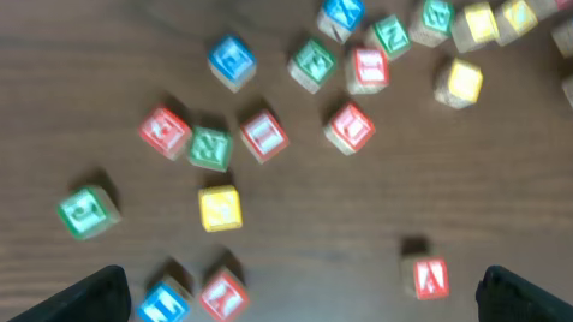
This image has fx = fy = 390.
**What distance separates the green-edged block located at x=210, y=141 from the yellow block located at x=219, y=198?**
1.9 inches.

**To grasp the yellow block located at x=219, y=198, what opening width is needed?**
1.3 inches.

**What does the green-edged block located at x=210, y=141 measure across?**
1.3 inches.

